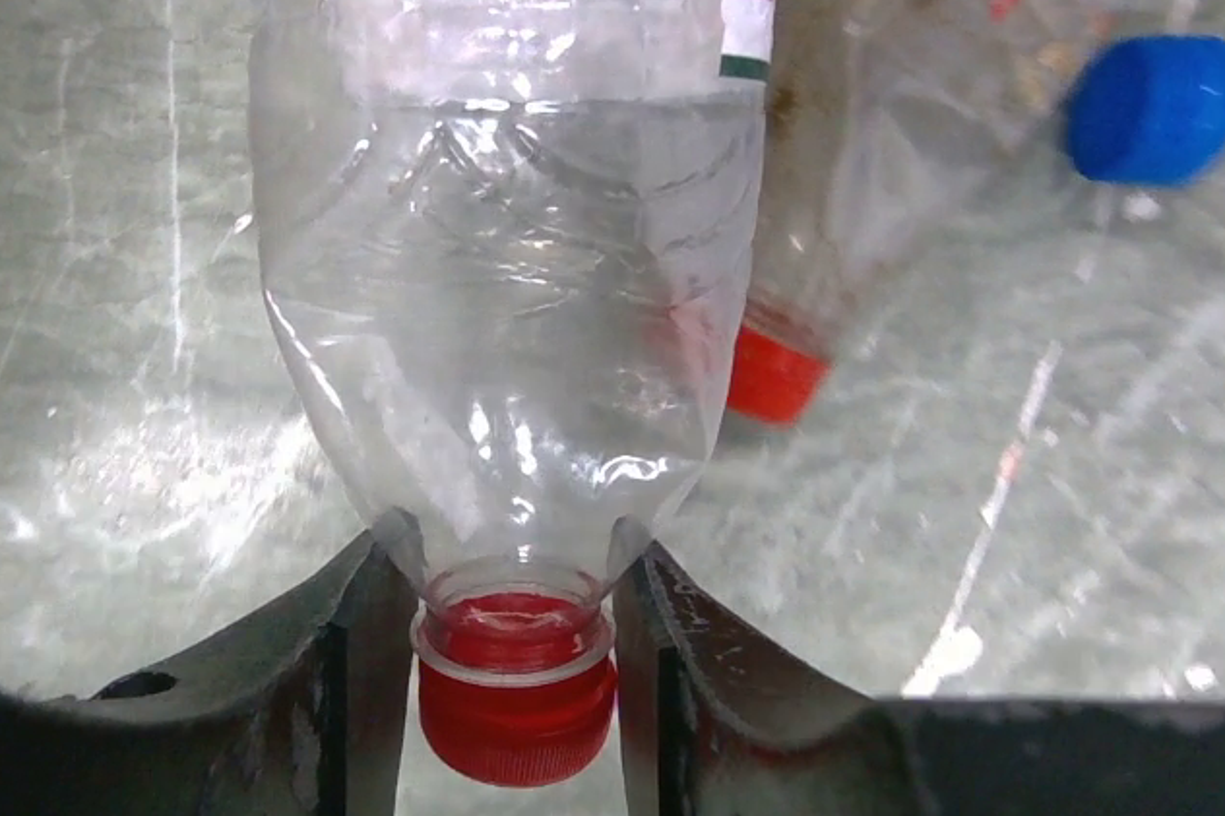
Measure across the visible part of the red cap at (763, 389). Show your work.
Physical size ~ 1.7 cm
Opposite edges: (750, 417), (785, 346)
Size in pixels = sqrt((785 - 750)**2 + (417 - 346)**2) = 79 px
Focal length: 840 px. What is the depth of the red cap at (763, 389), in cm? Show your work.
Depth = focal length * physical size / size in pixels = 840 * 1.7 / 79 = 18.1 cm
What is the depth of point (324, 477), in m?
0.205
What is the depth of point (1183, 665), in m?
0.245
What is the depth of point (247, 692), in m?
0.072
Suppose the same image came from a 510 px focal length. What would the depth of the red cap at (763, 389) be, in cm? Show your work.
Depth = focal length * physical size / size in pixels = 510 * 1.7 / 79 = 11.0 cm
